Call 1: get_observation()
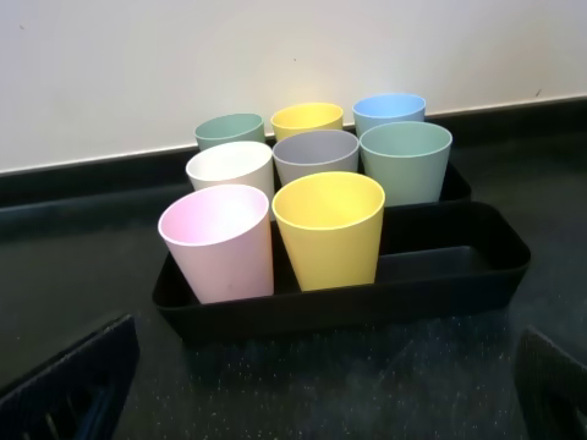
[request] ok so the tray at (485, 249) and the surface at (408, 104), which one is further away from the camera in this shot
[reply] The surface at (408, 104).
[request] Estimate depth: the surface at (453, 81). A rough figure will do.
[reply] Roughly 0.45 m.
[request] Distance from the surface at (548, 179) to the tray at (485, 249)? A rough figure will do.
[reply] Roughly 0.16 m.
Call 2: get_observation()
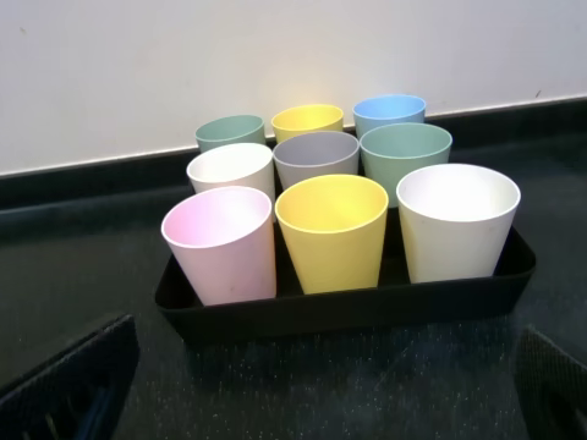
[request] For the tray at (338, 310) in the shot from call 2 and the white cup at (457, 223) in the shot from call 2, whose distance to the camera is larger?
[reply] The tray.
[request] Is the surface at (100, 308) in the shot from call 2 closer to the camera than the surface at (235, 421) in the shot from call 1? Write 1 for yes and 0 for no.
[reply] 0
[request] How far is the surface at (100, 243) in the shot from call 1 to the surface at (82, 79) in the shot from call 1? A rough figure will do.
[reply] Roughly 0.19 m.
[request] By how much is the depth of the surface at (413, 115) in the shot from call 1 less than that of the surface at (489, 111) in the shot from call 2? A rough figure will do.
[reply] 0.09 m.
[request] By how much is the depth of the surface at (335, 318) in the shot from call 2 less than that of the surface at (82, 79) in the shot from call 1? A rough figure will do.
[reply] 0.18 m.
